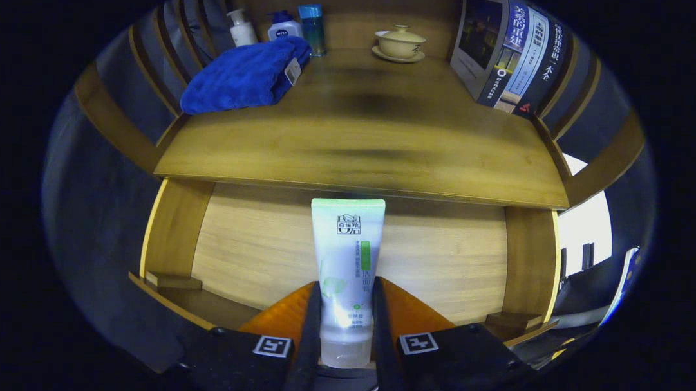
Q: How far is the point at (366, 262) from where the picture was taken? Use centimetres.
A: 11.7
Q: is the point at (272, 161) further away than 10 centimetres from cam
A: Yes.
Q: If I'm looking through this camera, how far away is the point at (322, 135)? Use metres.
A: 0.228
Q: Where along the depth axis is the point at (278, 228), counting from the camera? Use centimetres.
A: 30.1
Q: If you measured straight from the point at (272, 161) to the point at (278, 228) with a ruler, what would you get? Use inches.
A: 5.2
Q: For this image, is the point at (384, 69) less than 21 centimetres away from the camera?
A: No.
